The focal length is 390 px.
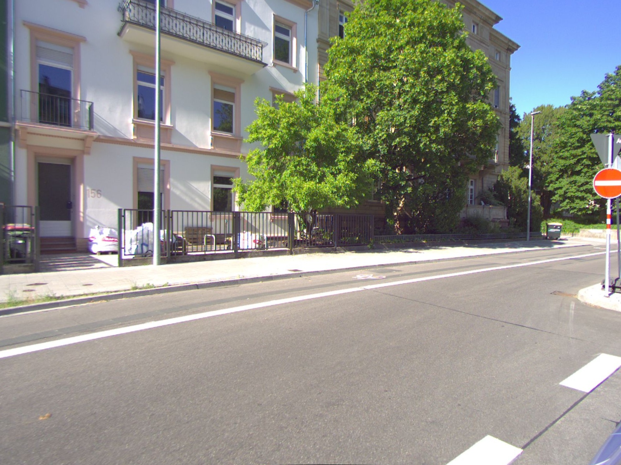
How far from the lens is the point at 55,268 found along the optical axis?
10.3 meters

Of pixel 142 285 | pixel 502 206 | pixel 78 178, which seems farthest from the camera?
pixel 502 206

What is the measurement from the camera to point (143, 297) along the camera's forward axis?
7286 millimetres

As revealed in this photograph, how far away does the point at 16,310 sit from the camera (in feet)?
20.5

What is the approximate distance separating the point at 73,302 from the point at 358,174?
441 inches

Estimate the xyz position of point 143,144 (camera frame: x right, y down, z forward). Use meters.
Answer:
(-6.52, -3.33, 15.39)

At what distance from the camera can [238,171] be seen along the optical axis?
703 inches

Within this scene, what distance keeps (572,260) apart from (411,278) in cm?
880

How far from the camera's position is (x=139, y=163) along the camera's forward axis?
50.9 ft

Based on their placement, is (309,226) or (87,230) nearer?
(87,230)

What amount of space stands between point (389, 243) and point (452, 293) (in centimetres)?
954

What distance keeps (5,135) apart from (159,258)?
6859mm

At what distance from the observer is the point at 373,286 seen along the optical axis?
858 cm

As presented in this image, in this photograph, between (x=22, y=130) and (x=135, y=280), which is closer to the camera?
(x=135, y=280)

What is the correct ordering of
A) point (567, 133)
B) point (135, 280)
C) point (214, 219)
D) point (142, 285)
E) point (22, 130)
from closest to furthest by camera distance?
1. point (142, 285)
2. point (135, 280)
3. point (22, 130)
4. point (214, 219)
5. point (567, 133)

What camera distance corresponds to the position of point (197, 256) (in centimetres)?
1212

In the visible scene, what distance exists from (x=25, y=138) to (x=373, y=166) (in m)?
12.4

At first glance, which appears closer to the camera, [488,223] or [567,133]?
[488,223]

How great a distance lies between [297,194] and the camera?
13725mm

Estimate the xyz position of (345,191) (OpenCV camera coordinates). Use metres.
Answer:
(1.36, -1.52, 14.66)

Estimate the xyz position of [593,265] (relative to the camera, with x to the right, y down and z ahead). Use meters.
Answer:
(9.95, 1.11, 13.11)

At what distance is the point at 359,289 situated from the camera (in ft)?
27.2

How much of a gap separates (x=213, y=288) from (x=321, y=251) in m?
7.28
